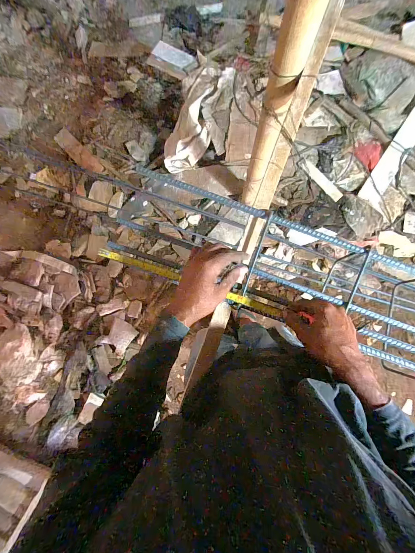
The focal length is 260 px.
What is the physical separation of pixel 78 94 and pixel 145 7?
657 millimetres

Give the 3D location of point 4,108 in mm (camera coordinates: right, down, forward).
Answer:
(-1216, -1003, 1526)

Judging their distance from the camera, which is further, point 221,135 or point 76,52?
point 76,52

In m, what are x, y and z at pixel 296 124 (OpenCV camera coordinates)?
(0.187, -0.320, 0.537)

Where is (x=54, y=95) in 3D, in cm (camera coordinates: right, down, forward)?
(-93.3, -110.9, 155.9)

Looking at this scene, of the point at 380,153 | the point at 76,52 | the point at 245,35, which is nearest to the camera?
the point at 380,153

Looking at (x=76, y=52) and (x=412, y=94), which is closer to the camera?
(x=412, y=94)

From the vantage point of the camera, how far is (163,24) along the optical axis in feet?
5.04

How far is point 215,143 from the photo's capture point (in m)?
1.30

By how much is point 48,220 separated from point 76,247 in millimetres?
241

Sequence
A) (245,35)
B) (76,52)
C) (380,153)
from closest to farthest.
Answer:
(380,153) < (245,35) < (76,52)

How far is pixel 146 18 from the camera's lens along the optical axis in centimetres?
154.1

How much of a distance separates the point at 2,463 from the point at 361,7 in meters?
2.91

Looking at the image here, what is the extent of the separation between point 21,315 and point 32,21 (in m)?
1.82

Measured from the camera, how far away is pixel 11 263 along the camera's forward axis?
1444 mm

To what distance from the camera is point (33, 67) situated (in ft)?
5.19

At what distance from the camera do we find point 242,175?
1.32 meters

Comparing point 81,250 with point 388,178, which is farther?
point 81,250

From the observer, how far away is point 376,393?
0.35 m

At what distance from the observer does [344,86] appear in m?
1.27

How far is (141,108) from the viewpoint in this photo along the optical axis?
1534 millimetres

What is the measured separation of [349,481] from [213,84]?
1.48m

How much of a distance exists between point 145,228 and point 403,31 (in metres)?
1.68
